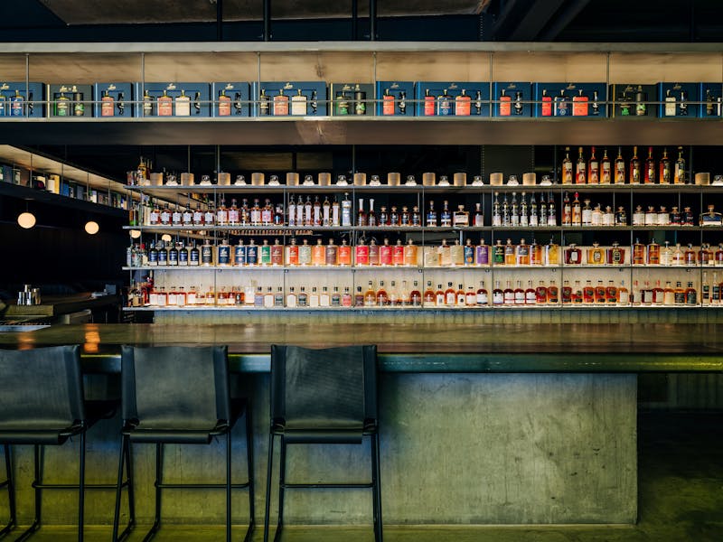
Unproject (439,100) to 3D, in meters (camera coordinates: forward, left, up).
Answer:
(3.79, -0.61, 1.34)

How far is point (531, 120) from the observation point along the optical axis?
3.64 meters

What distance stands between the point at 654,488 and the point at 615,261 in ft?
7.98

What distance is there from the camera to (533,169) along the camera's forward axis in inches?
195

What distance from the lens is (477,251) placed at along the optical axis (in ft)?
15.3

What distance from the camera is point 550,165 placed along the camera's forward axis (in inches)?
198

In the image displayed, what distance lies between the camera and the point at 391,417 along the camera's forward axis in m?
2.38

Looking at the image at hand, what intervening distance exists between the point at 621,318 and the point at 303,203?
337cm

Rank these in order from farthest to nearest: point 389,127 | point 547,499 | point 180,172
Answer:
1. point 180,172
2. point 389,127
3. point 547,499

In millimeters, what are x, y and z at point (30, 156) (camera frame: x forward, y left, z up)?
(5988, 4113, 1420)

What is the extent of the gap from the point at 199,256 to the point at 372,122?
2.20m

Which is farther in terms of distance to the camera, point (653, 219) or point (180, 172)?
point (180, 172)

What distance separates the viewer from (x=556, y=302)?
4.73 metres

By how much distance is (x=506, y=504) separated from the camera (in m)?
2.39

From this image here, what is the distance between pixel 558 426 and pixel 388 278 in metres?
2.75

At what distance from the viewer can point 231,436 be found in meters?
2.39

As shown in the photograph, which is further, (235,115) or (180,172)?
(180,172)

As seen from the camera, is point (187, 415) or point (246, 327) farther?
point (246, 327)

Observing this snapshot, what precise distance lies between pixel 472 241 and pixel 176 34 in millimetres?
3994

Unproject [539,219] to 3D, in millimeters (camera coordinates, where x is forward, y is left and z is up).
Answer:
(4742, -1746, 502)

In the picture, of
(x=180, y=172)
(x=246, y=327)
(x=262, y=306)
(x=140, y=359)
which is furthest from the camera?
(x=180, y=172)

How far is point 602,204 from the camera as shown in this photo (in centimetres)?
505

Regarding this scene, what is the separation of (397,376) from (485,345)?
0.46 m
